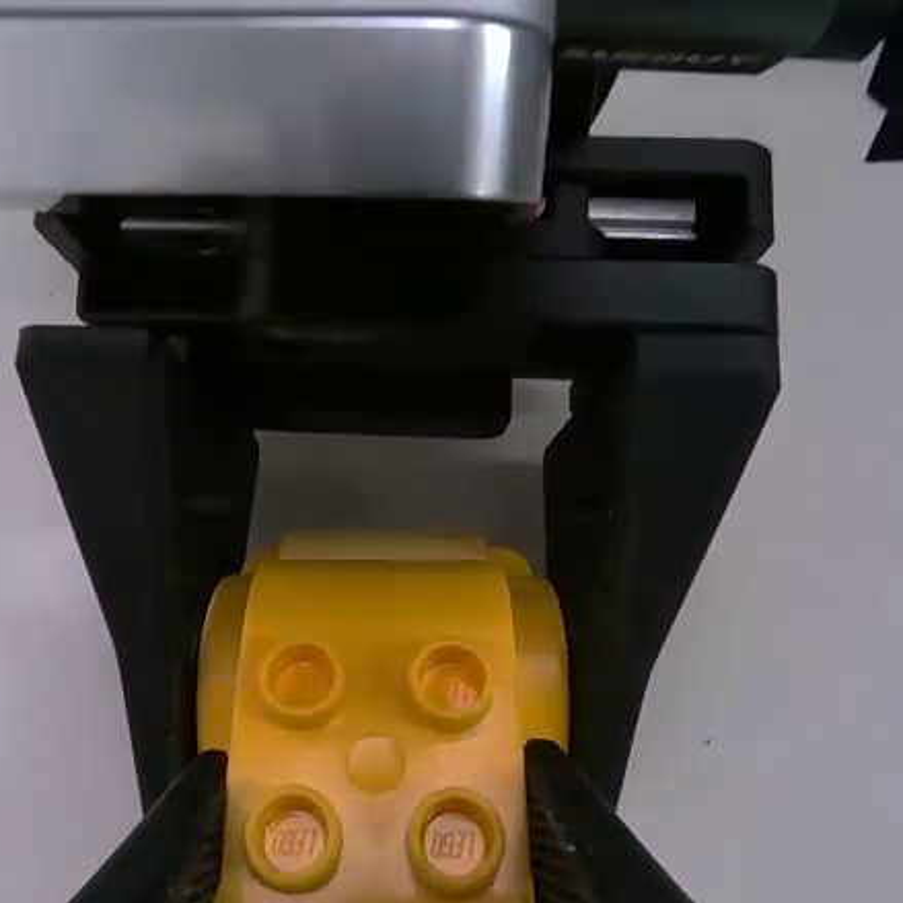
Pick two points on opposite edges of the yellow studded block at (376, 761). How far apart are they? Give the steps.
Actual span ≈ 3.3 cm
Opposite edges: (229, 761), (523, 761)
Span in the image = 523 - 229 = 294 px
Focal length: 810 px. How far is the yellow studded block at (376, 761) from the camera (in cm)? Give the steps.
Depth = focal length * actual span / span in the image = 810 * 3.3 / 294 = 9.1 cm
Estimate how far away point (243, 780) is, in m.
0.09
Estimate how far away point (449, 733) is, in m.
0.09
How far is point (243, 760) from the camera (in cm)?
8.9
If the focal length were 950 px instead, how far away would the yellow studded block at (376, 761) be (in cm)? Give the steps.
Depth = focal length * actual span / span in the image = 950 * 3.3 / 294 = 10.7 cm
